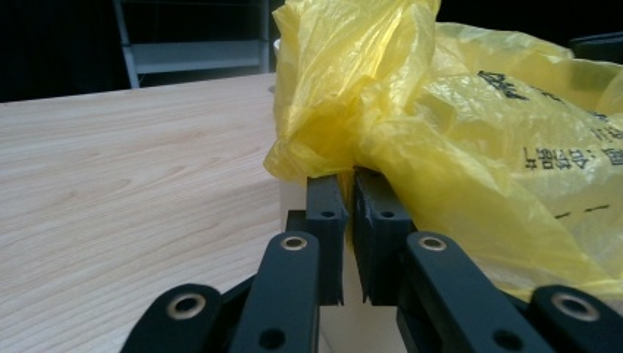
Out of the point at column 77, row 91 and the bag at column 441, row 147, which is closer in?
bag at column 441, row 147
Which object has the greater depth, the point at column 310, row 124 or the point at column 87, row 255?
point at column 87, row 255
Depth estimate for the point at column 118, row 25, please. In cm, please. A rough figure will do. Just the number.
147
The point at column 155, row 65 closer than the point at column 134, row 214? (Y/N)
N
What depth would a depth sensor at the camera report for the point at column 69, row 30? In cm, please. A rough figure will do. Just the number.
154
